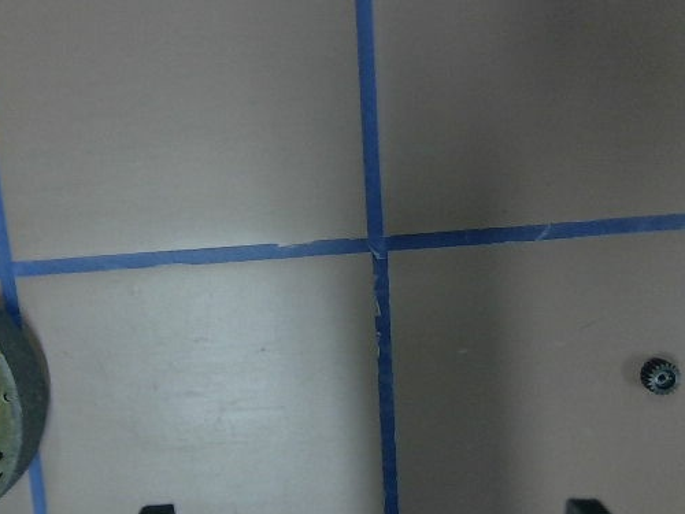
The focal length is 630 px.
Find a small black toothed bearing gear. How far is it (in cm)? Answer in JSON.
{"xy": [659, 374], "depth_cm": 38.7}
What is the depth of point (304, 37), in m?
0.360
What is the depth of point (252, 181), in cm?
37.6
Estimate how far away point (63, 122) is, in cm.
37.3
